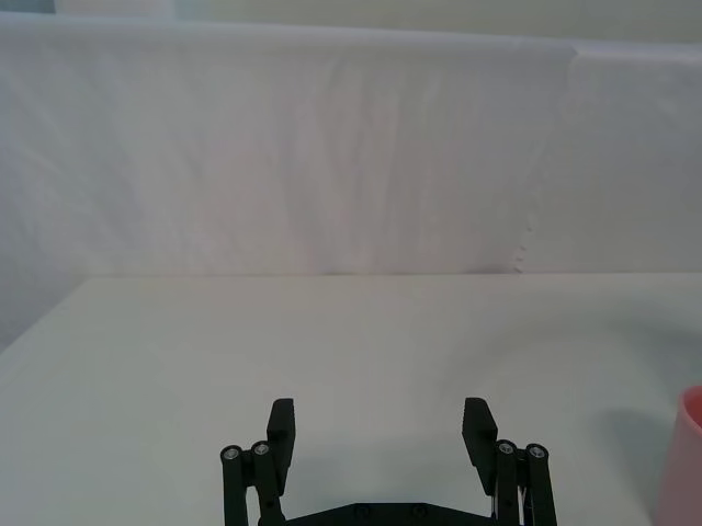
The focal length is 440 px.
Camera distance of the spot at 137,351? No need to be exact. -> 43 centimetres
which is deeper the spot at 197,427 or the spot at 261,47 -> the spot at 261,47
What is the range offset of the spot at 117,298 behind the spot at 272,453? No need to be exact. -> 38 centimetres
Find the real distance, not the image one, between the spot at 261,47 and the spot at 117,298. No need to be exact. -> 34 centimetres
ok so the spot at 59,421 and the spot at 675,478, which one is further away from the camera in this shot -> the spot at 59,421
